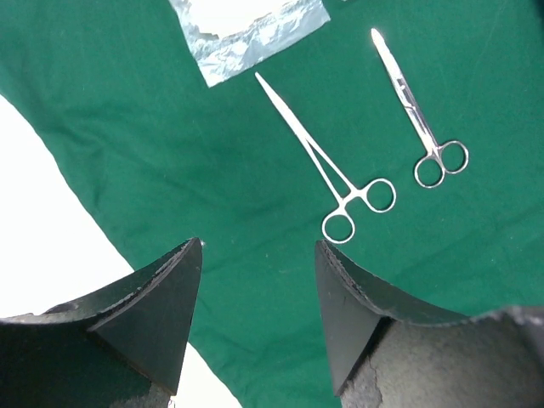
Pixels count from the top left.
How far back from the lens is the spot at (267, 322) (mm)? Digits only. 310
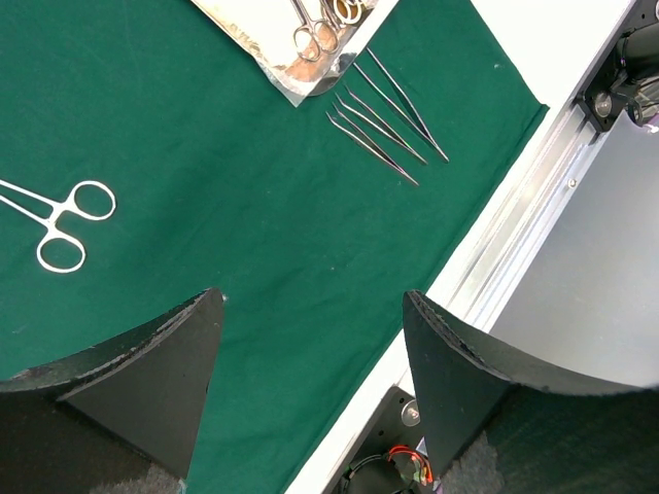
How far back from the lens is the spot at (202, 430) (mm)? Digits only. 349
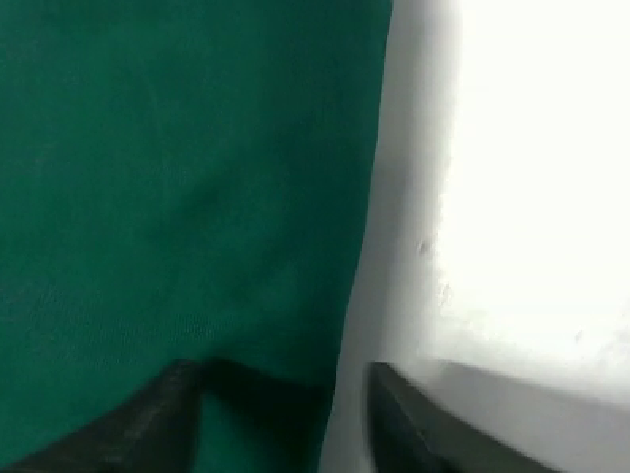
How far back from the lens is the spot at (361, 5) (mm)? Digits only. 150
